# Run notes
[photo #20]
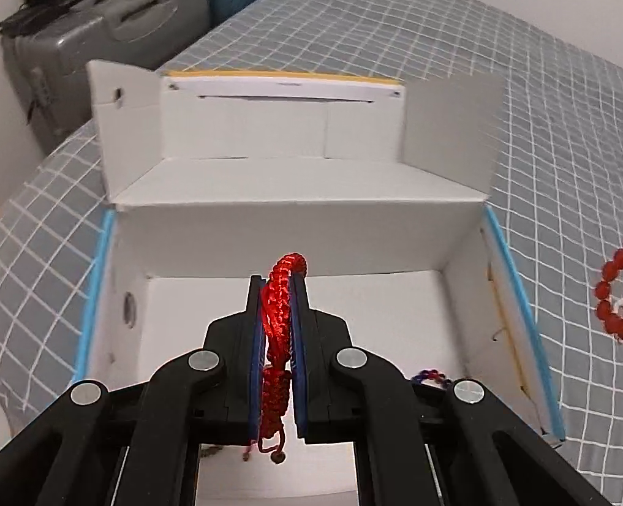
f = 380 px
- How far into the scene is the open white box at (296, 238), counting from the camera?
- 337 mm.
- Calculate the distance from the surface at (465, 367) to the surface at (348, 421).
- 342 mm.
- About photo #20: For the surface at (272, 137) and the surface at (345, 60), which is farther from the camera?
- The surface at (345, 60).
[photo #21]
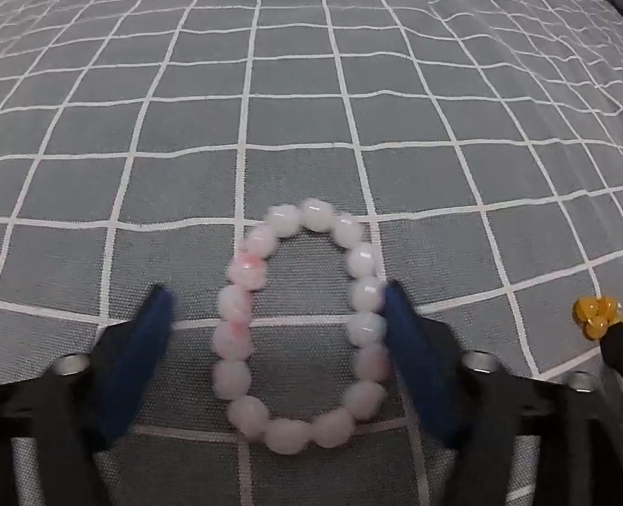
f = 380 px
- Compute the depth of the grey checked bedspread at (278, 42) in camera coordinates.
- 199 mm.
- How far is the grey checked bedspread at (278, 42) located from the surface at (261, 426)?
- 201 mm.
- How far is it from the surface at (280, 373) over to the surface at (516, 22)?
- 365 mm.
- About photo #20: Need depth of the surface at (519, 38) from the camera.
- 819 mm.
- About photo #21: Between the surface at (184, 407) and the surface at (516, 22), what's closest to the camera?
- The surface at (184, 407).
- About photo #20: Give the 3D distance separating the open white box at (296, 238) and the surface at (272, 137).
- 212 mm.
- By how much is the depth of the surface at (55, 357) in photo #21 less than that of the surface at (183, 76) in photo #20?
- 339 mm.
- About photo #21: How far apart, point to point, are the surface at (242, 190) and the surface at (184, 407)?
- 82 mm.
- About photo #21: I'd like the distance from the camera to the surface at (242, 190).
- 141 mm.
